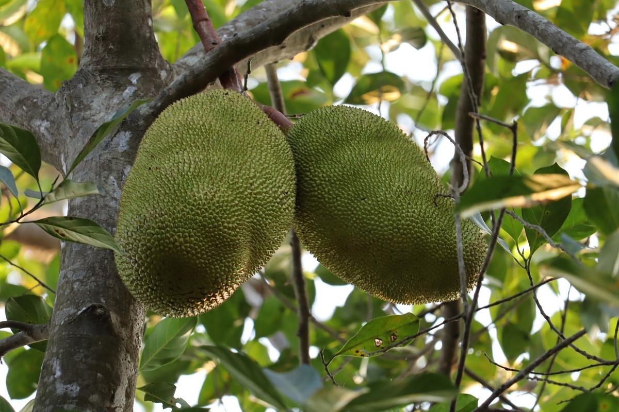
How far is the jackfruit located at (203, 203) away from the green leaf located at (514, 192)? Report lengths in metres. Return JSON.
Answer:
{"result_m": 0.57}
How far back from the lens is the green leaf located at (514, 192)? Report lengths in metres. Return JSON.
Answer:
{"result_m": 1.02}
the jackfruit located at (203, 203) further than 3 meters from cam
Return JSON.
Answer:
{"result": false}
